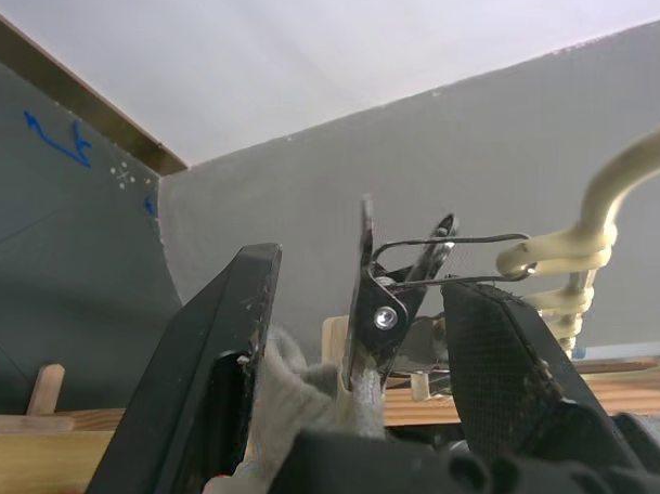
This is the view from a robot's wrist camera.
which is nearer, the spot at pixel x=202, y=16 or the spot at pixel x=364, y=83

I'd say the spot at pixel x=202, y=16.

which is nearer, the spot at pixel x=105, y=141 or the spot at pixel x=47, y=419

I'd say the spot at pixel x=47, y=419.

which is nearer, the spot at pixel x=618, y=24 or the spot at pixel x=184, y=372

I'd say the spot at pixel x=184, y=372.

What's the camera's distance to the spot at pixel x=42, y=411? A rough figure will do.

Looks like 68 cm.

How much distance lies between the spot at pixel x=184, y=372 and the spot at pixel x=618, y=24, point to point? A rough figure will do.

Approximately 93 cm.

